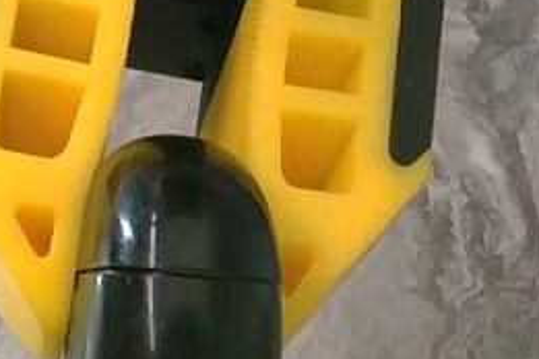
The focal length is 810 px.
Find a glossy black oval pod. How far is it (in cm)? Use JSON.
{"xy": [174, 347], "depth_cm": 8.0}
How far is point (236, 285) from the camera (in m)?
0.08
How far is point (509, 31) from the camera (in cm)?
53.8
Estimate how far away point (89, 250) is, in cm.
8.9
